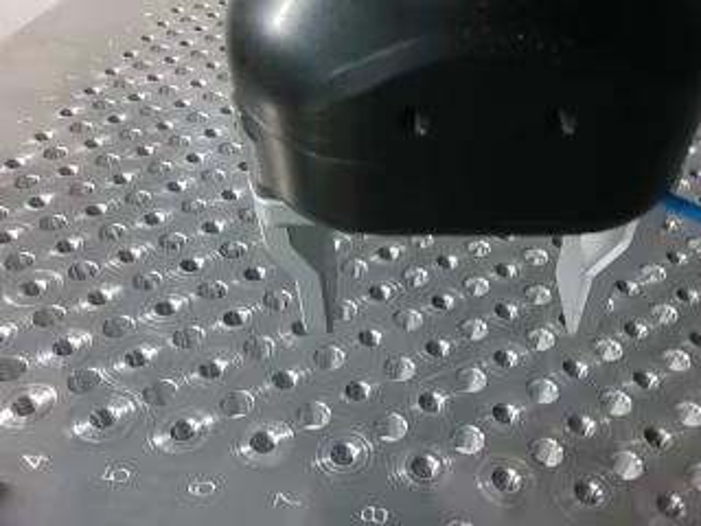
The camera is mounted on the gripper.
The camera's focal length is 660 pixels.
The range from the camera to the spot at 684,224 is 0.244 metres.
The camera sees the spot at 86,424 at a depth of 0.169 metres.
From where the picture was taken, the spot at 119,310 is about 0.199 metres away.
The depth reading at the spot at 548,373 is 0.186 metres.
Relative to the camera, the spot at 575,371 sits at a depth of 0.187 metres.
